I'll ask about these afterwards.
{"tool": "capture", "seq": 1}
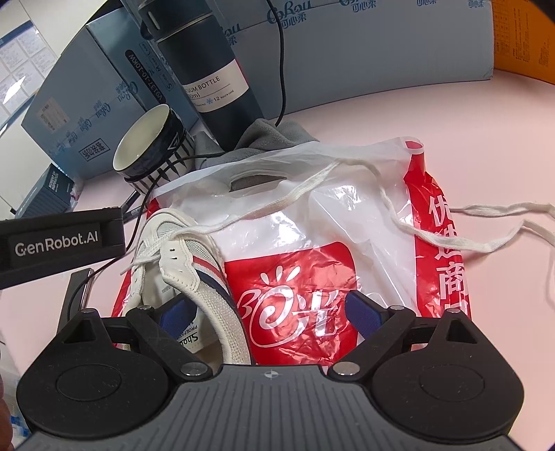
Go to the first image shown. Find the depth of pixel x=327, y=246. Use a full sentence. The estimated depth of pixel x=327, y=246 from the camera is 198 mm.
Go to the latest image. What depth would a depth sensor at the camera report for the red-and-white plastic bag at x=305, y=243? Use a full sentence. The depth of the red-and-white plastic bag at x=305, y=243 is 208 mm.
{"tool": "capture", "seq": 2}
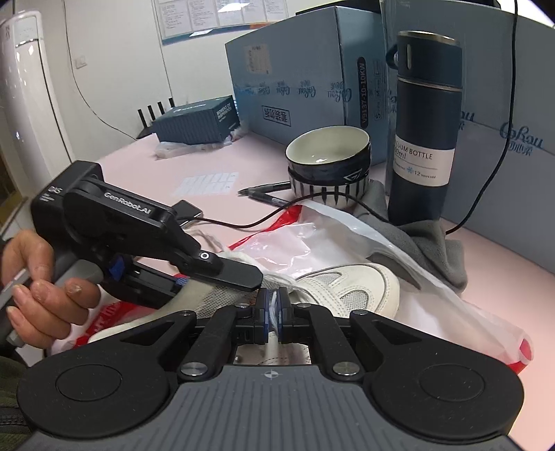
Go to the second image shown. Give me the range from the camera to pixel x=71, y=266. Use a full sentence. Pixel x=71, y=266 is at a depth of 147 mm.
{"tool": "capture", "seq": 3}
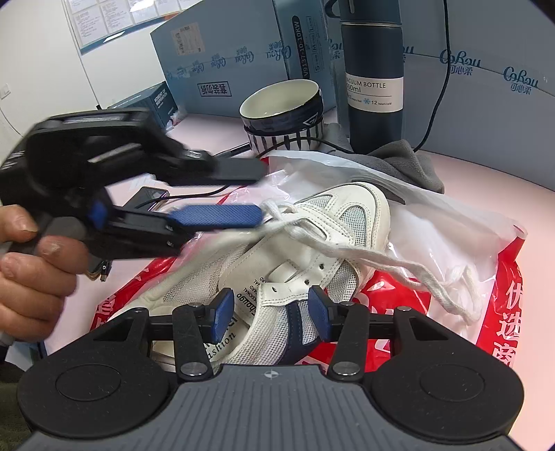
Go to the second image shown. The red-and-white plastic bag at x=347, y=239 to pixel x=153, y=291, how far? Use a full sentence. Measured point to point, the red-and-white plastic bag at x=347, y=239 and pixel x=153, y=291 are 190 mm apart.
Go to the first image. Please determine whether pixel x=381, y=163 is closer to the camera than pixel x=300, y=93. yes
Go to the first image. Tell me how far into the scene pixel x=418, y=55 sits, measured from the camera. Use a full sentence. Along the camera's viewing axis, pixel x=418, y=55 is 243 mm out.
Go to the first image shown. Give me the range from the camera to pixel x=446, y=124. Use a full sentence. Seen from the camera, pixel x=446, y=124 lies at a depth of 228 mm.
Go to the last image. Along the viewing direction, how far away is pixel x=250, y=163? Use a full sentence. From the lens, pixel x=250, y=163 is about 131 mm away.
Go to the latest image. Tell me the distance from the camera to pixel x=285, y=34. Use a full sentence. The estimated depth of pixel x=285, y=34 from the camera is 309 mm.
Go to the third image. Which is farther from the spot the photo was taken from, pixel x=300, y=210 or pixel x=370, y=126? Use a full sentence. Checking pixel x=300, y=210 against pixel x=370, y=126, the farther from the camera turns out to be pixel x=370, y=126.
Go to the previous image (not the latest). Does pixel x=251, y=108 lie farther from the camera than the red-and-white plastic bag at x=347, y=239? yes
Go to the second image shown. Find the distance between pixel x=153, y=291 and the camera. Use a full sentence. The image puts pixel x=153, y=291 at a depth of 191 mm.
